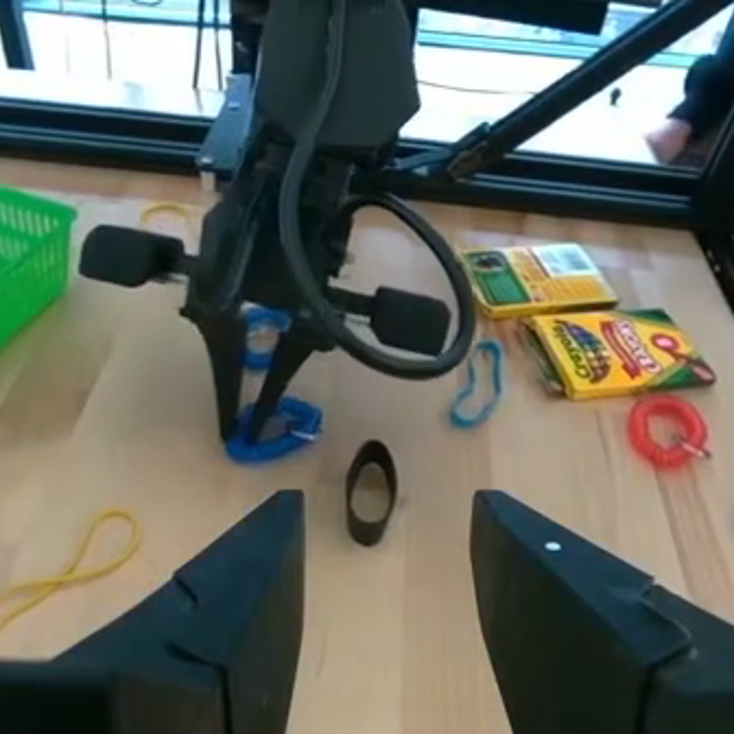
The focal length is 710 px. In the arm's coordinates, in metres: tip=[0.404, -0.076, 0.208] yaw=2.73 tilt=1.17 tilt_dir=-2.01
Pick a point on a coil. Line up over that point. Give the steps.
Coil: at (274, 429)
Where the gripper would land: below the picture
Error right in the picture ≈ -0.022 m
Error up in the picture ≈ 0.212 m
Picture right, in the arm's axes = (cos(yaw), sin(yaw)) = (cos(2.73), sin(2.73)) = (-0.916, 0.400)
Picture up, in the arm's axes = (-sin(yaw), cos(yaw)) = (-0.400, -0.916)
Move = error right * picture right + error up * picture up = -0.022 * (-0.916, 0.400) + 0.212 * (-0.400, -0.916) = (-0.065, -0.203) m
New position = tip + move = (0.404, -0.076) + (-0.065, -0.203) = (0.339, -0.279) m
Distance to move = sqrt((-0.065)^2 + (-0.203)^2) = 0.213 m
Lined up before the move (within 0.02 m)? 0.213 >= 0.02, so no
